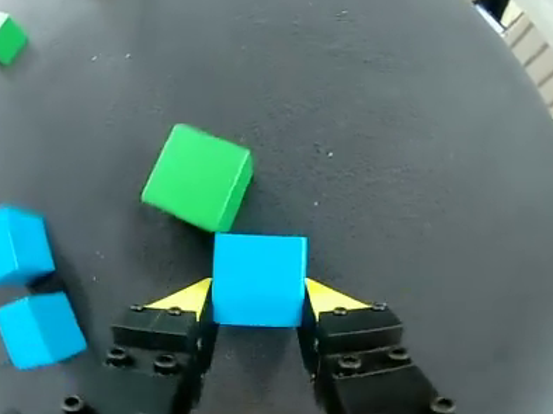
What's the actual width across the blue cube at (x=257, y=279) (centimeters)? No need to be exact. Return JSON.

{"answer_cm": 3}

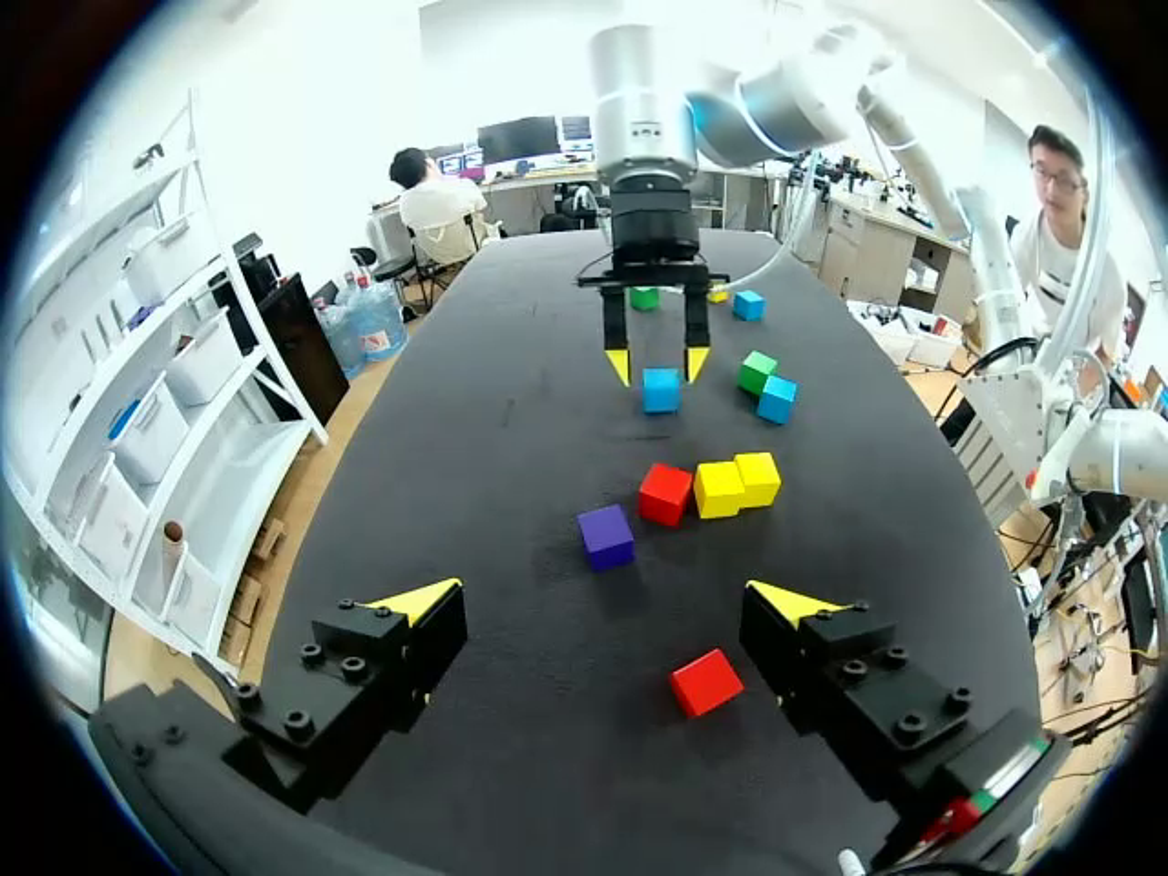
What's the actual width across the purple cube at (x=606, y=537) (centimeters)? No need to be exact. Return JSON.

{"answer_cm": 3}

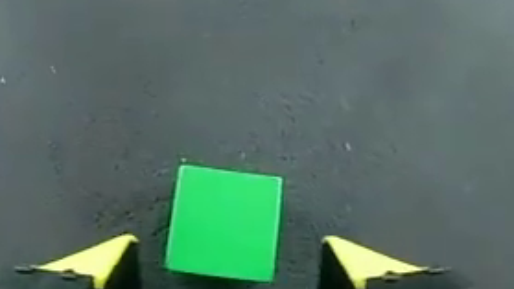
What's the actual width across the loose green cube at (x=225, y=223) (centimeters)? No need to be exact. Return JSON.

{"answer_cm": 3}

